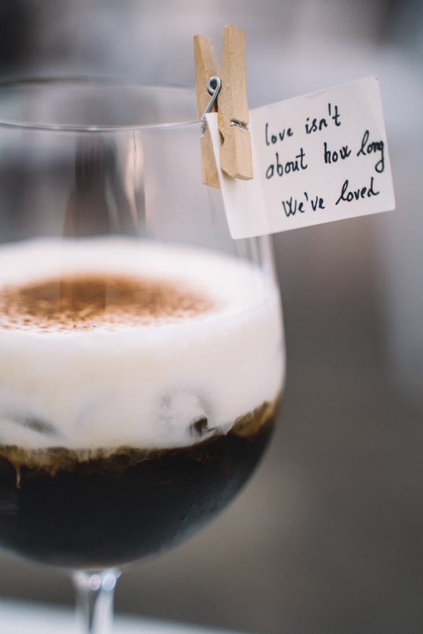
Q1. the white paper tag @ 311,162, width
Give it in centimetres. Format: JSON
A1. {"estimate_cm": 4.0}

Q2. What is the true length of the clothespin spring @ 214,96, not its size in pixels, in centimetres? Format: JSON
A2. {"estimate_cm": 1.1}

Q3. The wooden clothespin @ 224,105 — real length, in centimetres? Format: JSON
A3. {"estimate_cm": 3.5}

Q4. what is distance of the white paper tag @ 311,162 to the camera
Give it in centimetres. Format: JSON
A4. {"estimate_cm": 24.4}

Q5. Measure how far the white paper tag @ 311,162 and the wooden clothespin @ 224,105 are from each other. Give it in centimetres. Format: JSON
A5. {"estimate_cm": 2.4}

